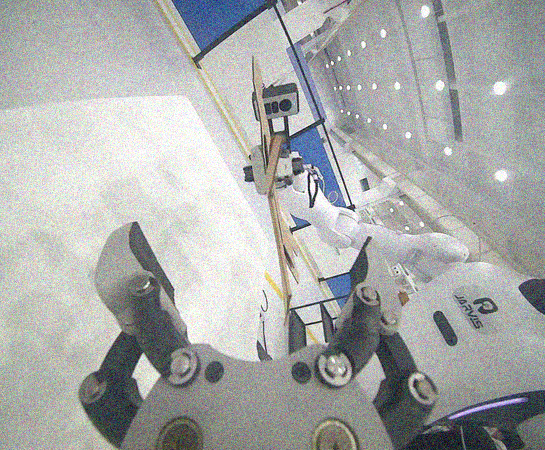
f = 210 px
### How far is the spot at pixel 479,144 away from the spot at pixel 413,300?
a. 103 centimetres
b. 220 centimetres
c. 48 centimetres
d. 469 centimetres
d. 469 centimetres

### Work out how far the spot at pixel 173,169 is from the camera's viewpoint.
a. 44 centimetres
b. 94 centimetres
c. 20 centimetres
a. 44 centimetres

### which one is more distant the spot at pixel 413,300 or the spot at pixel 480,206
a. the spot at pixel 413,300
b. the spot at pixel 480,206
b. the spot at pixel 480,206

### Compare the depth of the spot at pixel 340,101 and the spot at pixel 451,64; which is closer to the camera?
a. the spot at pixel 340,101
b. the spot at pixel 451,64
b. the spot at pixel 451,64

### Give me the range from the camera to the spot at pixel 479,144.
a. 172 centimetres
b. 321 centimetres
b. 321 centimetres

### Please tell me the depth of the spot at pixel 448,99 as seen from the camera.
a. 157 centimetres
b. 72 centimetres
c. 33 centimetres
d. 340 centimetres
d. 340 centimetres

